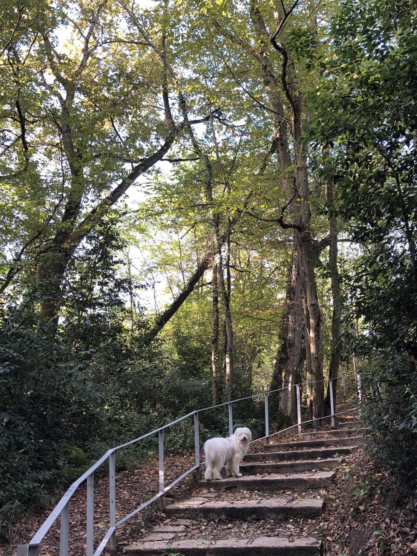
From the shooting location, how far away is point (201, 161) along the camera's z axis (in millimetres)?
16246

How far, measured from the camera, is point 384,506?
5.20 meters

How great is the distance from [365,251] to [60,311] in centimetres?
937

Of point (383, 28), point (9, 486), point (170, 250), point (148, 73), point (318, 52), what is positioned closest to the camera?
point (383, 28)

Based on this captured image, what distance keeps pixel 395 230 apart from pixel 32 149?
1279 cm

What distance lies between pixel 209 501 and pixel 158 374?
7262 millimetres

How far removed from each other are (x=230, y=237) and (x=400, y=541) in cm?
1142

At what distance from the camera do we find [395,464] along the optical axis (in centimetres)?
513

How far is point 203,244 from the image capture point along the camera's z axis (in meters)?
17.2

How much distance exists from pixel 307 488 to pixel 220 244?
8801 mm

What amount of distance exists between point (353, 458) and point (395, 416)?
2260mm

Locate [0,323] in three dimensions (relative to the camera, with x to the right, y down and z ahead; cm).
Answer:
(-320, 69, 836)

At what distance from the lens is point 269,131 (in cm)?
1468

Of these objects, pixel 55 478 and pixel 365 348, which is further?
pixel 55 478

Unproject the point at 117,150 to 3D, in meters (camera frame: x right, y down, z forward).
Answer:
(-2.60, -3.65, 15.19)

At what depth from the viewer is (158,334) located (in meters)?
18.5

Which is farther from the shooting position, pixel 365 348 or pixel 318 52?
pixel 318 52

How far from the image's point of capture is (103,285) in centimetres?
1436

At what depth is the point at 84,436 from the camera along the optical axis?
32.8 ft

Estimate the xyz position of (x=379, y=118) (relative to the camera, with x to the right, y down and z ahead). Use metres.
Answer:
(1.67, -1.56, 5.13)

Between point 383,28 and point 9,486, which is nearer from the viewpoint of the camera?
point 383,28

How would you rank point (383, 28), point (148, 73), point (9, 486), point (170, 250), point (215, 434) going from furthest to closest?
point (170, 250), point (148, 73), point (215, 434), point (9, 486), point (383, 28)

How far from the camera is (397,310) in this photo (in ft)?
16.9
